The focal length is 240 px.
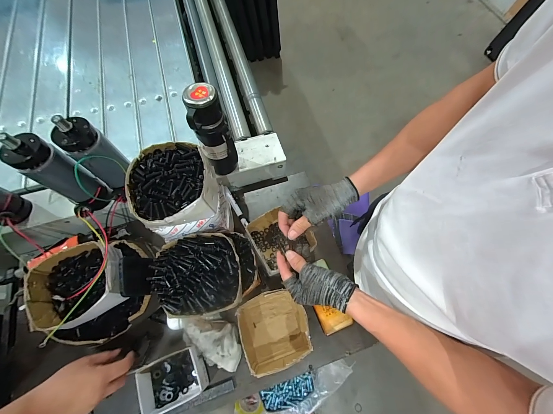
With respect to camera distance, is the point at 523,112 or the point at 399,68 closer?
the point at 523,112

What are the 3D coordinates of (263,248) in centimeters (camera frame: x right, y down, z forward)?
(-3.5, 10.9, 63.1)

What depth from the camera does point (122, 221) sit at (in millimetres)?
706

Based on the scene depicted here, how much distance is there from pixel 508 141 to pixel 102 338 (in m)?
0.715

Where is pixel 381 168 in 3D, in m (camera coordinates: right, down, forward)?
(0.170, -0.062, 0.386)

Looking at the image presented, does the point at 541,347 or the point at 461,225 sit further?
the point at 461,225

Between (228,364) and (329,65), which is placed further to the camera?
(329,65)

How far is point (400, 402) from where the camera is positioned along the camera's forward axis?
1033mm

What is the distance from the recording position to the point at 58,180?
1.620ft

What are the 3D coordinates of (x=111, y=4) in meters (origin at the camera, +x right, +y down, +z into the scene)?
(-0.719, -0.884, 1.037)

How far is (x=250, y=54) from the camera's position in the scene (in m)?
1.715

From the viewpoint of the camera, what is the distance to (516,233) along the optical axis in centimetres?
20.4

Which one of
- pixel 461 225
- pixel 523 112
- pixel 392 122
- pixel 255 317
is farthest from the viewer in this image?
pixel 392 122

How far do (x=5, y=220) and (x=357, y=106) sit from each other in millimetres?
1785

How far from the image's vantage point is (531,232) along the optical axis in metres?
0.192

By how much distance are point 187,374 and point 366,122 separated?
1.663 metres

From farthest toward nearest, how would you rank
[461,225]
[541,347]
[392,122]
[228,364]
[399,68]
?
1. [399,68]
2. [392,122]
3. [228,364]
4. [461,225]
5. [541,347]

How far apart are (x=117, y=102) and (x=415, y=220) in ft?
2.859

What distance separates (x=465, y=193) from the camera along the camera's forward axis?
0.853 ft

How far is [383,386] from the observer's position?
1067mm

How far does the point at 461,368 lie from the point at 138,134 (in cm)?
85.8

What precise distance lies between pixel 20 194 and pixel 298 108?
1.499m

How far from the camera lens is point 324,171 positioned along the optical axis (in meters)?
1.461
